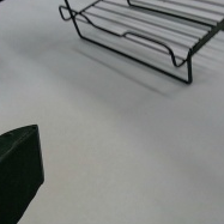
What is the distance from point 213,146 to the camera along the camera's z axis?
214 millimetres

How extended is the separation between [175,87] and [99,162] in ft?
0.369

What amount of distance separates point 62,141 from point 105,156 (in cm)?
5.1

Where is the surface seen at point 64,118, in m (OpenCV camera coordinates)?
(-0.050, 0.006, 0.286)

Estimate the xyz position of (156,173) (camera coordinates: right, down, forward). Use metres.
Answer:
(0.037, 0.051, 0.212)

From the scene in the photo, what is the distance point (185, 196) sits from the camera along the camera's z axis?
7.59 inches

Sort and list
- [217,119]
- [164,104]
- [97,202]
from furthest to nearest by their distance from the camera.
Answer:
[164,104]
[217,119]
[97,202]

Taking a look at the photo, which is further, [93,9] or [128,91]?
[93,9]

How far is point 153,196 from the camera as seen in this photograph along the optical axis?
0.200 meters

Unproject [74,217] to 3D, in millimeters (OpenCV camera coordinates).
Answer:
(-28, 82, 206)

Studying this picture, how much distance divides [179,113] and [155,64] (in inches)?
3.35

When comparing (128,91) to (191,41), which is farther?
(191,41)

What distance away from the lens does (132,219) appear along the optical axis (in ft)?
0.629

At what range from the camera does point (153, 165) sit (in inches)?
8.57

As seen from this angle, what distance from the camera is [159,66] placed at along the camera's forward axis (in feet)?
0.999

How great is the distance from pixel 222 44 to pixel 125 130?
16.4 centimetres

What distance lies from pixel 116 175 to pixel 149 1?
31.3cm

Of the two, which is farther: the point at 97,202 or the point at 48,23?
the point at 48,23

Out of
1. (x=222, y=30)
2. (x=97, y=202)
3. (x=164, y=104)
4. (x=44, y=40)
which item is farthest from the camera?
(x=44, y=40)

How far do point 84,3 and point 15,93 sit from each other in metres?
0.233

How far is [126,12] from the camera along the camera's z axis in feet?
1.361

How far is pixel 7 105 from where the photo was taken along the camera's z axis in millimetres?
325

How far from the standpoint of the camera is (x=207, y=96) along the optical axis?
25.4cm
